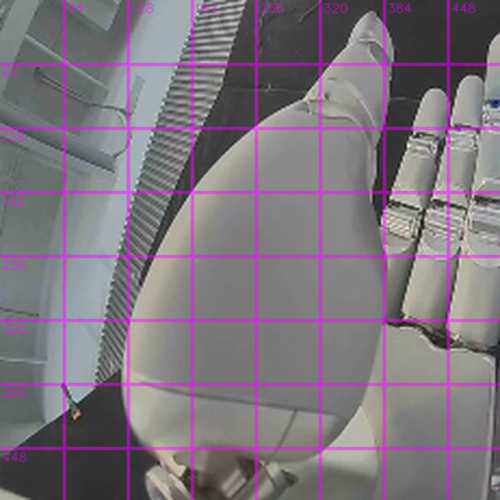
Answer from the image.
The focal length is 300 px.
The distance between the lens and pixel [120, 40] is 1.9 m.
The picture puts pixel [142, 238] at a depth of 1.5 m.
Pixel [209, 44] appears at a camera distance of 1.3 m.
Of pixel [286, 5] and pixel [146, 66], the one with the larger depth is pixel [146, 66].
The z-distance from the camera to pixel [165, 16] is 1.7 m.
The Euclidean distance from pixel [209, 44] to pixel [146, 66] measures 0.6 m.
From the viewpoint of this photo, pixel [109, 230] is 1.7 m away.
